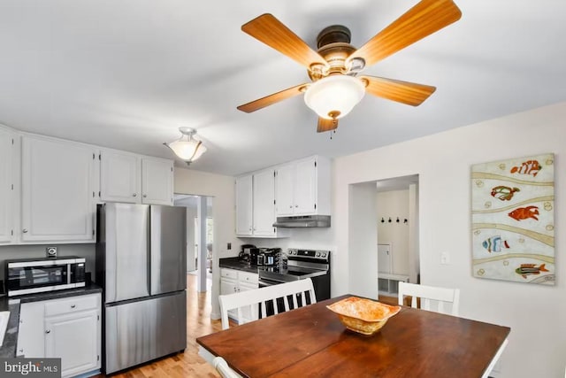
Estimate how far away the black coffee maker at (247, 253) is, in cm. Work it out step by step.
Endpoints: (248, 244), (248, 262)
Actual size: about 30.8 cm
Size in pixels = 262 - 244 = 18 px
Focal length: about 290 px
Distance from the camera = focal length * actual size / size in pixels = 290 * 30.8 / 18 = 496.2 cm
